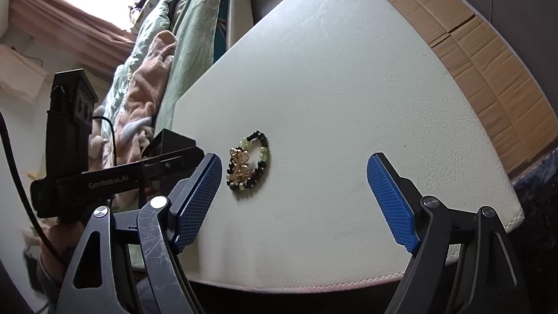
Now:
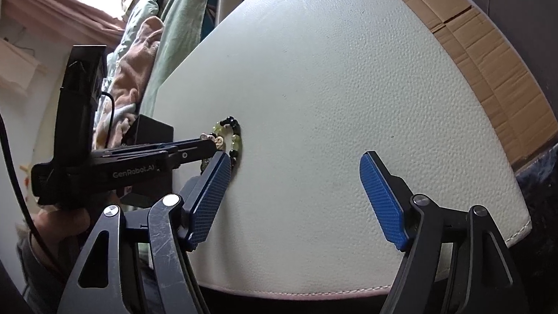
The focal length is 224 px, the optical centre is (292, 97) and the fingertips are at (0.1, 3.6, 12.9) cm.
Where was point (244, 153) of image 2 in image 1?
[272, 163]
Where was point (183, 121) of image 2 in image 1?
[206, 135]
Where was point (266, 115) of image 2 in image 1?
[292, 128]
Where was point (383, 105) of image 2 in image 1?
[393, 115]
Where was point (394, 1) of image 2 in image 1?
[401, 22]
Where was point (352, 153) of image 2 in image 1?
[365, 160]
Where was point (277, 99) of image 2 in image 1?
[302, 114]
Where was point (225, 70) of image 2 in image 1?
[248, 87]
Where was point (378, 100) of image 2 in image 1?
[388, 112]
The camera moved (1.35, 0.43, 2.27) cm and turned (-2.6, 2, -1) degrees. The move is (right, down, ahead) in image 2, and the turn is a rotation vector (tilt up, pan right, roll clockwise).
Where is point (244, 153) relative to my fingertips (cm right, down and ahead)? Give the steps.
Same point in image 1: (272, 163)
Lens distortion: too large to triangulate
Estimated depth ≈ 18.7 cm
Right of the camera ≈ -4.2 cm
Down from the camera ≈ 4.8 cm
From the fingertips = (right, down, depth) − fingertips = (-4.2, 4.8, 18.7) − (0.1, 3.6, 12.9) = (-4.3, 1.2, 5.8) cm
Between the fingers? no
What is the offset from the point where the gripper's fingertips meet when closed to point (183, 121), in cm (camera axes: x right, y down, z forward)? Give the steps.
Same point in image 1: (206, 135)
Lens distortion: too large to triangulate
Estimated depth ≈ 28.6 cm
Right of the camera ≈ -15.3 cm
Down from the camera ≈ 3.4 cm
From the fingertips = (right, down, depth) − fingertips = (-15.3, 3.4, 28.6) − (0.1, 3.6, 12.9) = (-15.4, -0.2, 15.7) cm
Between the fingers? no
